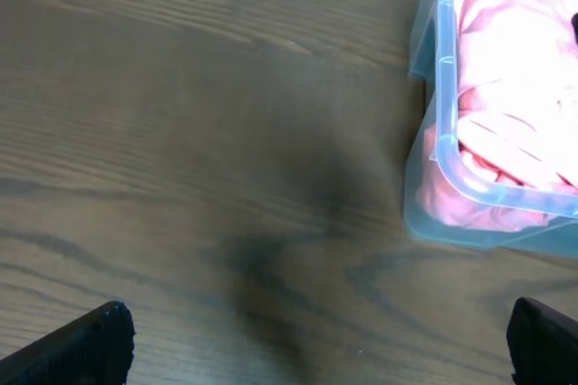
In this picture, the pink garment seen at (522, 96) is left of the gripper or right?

right

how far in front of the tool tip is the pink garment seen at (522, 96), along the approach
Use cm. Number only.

17.3

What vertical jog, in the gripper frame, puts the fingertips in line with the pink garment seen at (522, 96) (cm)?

up by 1.2

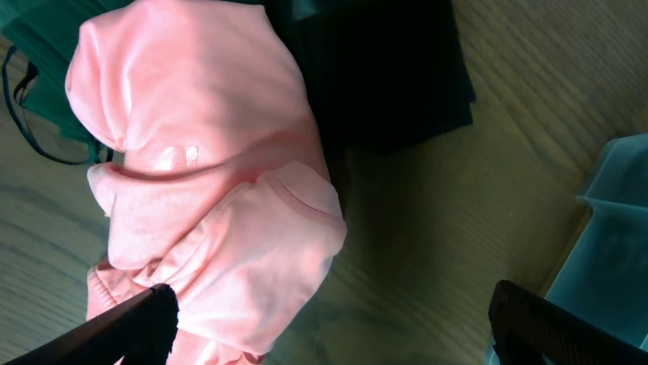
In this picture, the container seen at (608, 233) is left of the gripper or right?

right

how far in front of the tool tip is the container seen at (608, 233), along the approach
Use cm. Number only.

14.8

